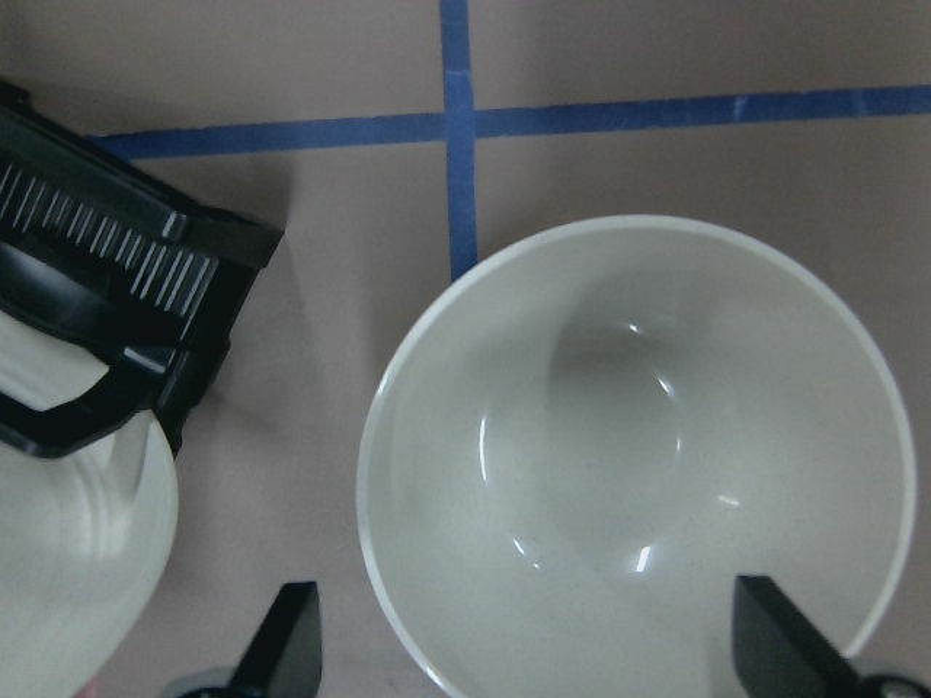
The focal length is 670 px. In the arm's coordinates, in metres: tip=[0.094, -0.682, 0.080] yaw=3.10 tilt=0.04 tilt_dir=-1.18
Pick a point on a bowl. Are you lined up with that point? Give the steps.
Bowl: pixel (637, 413)
Spot straight below the gripper: (509, 487)
Gap right in the picture ≈ 0.048 m
Gap up in the picture ≈ 0.027 m
Picture right, in the arm's axes = (cos(yaw), sin(yaw)) = (cos(3.10), sin(3.10)) = (-0.999, 0.042)
Picture up, in the arm's axes = (-sin(yaw), cos(yaw)) = (-0.042, -0.999)
Move = gap right × picture right + gap up × picture up = 0.048 × (-0.999, 0.042) + 0.027 × (-0.042, -0.999) = (-0.049, -0.025) m
New position = tip + move = (0.094, -0.682) + (-0.049, -0.025) = (0.045, -0.707) m
Length of the move = √((-0.049)² + (-0.025)²) = 0.055 m
Lined up (within 0.02 m)? 0.055 ≥ 0.02, so no
